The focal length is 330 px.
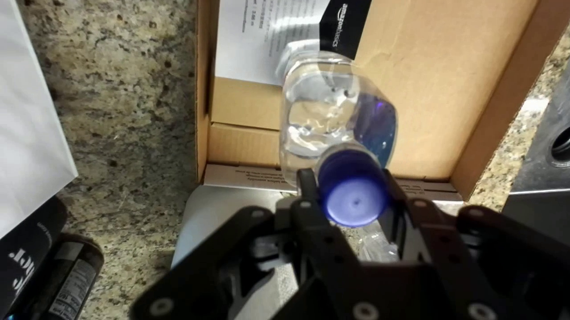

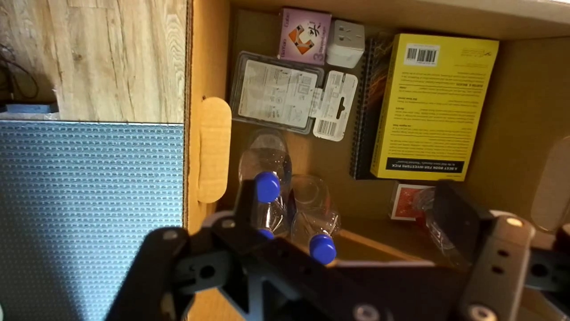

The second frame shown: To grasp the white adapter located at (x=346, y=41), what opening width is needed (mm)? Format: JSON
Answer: {"value_mm": 49}
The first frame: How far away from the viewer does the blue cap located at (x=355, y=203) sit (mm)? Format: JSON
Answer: {"value_mm": 143}
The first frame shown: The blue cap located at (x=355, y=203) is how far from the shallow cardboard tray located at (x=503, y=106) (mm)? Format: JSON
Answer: {"value_mm": 307}
